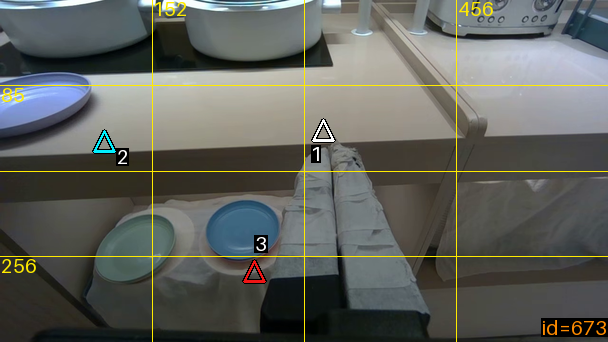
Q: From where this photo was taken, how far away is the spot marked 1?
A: 456 millimetres
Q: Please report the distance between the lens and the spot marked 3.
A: 730 millimetres
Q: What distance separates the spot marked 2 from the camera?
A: 441 millimetres
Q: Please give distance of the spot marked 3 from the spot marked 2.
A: 437 millimetres
